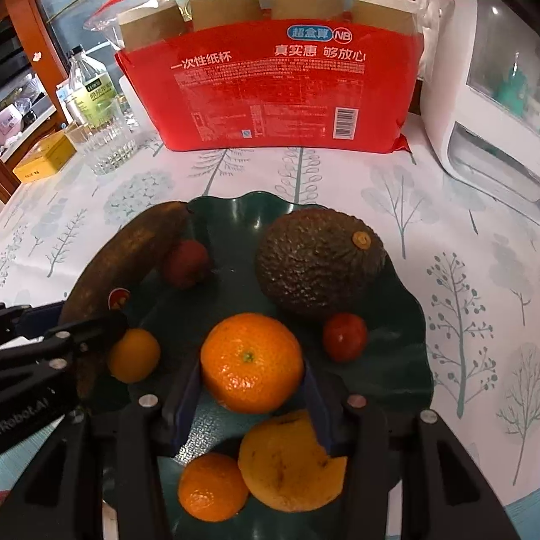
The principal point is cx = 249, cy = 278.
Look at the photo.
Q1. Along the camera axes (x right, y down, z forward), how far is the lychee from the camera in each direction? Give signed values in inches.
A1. -1.6, -0.6, 6.1

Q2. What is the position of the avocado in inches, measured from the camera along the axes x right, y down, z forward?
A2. 1.1, -0.5, 4.3

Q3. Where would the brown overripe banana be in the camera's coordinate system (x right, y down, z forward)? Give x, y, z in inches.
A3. -2.9, -0.5, 5.3

